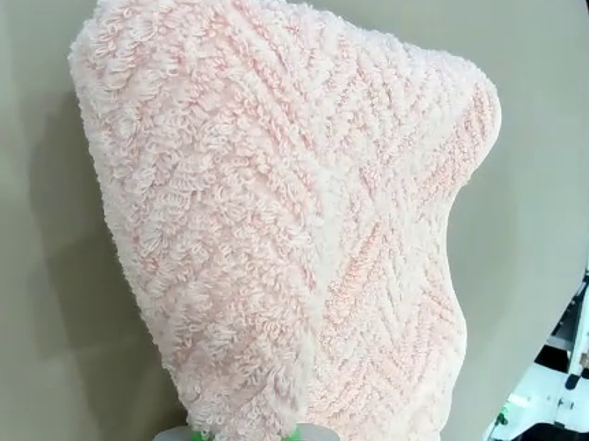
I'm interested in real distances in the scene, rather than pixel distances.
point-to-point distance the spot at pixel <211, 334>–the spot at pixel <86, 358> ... 3 in
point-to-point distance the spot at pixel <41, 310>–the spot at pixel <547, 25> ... 25 in
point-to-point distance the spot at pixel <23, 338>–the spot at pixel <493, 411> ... 23 in
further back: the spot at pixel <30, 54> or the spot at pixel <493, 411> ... the spot at pixel <493, 411>
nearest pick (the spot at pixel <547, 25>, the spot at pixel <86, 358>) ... the spot at pixel <86, 358>
